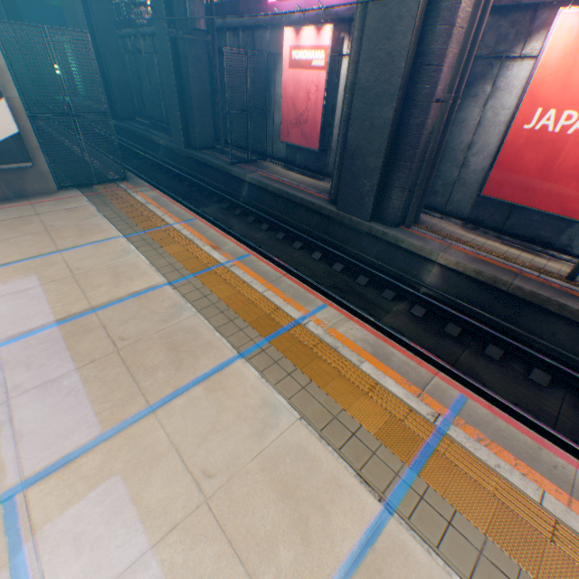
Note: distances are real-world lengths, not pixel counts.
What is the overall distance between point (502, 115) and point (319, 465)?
10.9 meters

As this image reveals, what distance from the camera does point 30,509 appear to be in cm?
323

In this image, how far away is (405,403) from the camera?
4.61 meters

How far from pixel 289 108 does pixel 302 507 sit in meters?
15.1

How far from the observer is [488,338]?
7477 millimetres

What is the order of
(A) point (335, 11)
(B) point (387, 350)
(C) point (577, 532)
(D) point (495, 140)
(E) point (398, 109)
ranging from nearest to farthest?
1. (C) point (577, 532)
2. (B) point (387, 350)
3. (E) point (398, 109)
4. (D) point (495, 140)
5. (A) point (335, 11)

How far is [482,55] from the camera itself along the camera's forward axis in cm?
853

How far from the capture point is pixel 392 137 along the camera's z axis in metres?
8.94

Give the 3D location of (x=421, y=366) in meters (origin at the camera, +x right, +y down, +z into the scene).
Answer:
(2.38, 1.40, 5.23)

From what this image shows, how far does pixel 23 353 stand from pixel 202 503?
4088 mm

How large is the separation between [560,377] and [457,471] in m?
4.84

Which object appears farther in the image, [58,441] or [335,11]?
[335,11]

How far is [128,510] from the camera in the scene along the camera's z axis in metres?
3.27

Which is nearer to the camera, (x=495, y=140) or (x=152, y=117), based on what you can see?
(x=495, y=140)

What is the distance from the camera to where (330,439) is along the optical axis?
407cm

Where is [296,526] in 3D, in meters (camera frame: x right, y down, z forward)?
(0.08, 2.66, 3.24)

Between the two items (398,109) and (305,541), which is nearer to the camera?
(305,541)

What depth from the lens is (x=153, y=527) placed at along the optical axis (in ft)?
10.4

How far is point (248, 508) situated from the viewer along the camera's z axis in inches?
132

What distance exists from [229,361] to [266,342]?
79cm

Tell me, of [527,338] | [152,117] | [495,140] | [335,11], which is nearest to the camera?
[527,338]

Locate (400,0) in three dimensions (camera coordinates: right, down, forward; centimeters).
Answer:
(279, -729, 730)

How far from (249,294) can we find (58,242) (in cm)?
582
